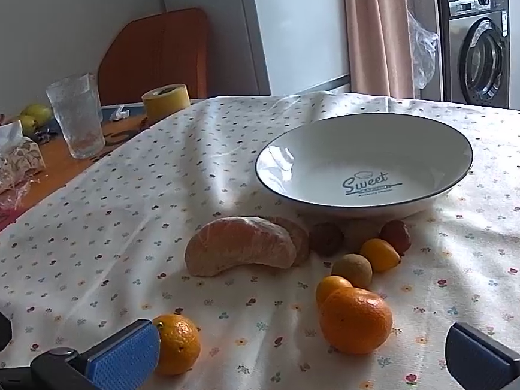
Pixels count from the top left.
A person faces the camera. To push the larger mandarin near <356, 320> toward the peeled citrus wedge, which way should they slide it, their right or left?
Right
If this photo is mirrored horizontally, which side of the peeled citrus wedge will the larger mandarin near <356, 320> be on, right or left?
Left
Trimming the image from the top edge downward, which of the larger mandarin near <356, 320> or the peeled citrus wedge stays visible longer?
The larger mandarin
